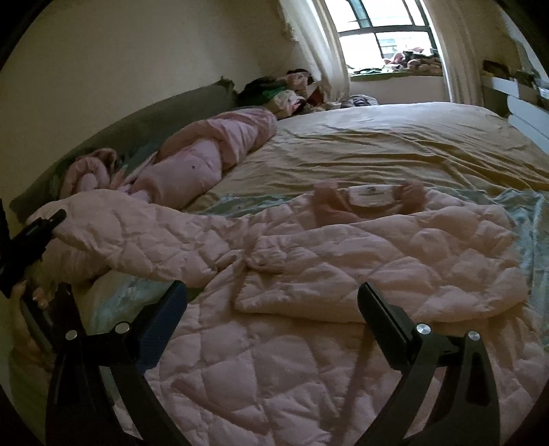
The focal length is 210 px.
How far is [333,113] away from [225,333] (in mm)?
1467

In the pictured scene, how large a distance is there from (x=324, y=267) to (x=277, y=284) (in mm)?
70

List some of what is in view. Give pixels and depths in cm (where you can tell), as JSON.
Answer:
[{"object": "curtained window", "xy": [377, 31]}, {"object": "rolled pink quilt", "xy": [213, 151], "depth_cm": 84.5}, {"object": "beige sheet", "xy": [394, 144], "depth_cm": 59.3}, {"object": "pink quilted coat", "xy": [343, 260], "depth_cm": 26.0}]

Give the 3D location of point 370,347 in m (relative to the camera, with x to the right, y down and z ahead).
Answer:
(0.108, 0.134, 0.186)

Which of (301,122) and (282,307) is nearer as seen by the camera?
(282,307)

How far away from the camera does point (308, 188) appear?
0.559 metres

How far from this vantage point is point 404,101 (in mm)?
1784

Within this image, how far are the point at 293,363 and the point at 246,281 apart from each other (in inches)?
5.84

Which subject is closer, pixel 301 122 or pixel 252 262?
pixel 252 262

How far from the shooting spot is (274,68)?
220.4cm

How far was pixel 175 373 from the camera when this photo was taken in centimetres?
21.3

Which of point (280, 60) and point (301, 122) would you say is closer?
point (301, 122)

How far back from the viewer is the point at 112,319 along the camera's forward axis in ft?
1.243

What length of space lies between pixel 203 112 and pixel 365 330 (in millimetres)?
1826

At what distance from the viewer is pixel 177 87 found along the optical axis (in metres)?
1.480

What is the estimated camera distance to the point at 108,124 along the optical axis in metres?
1.067

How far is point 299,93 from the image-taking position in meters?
1.768

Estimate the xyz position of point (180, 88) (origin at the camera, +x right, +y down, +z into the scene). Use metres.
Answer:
(-0.853, -1.267, 1.503)
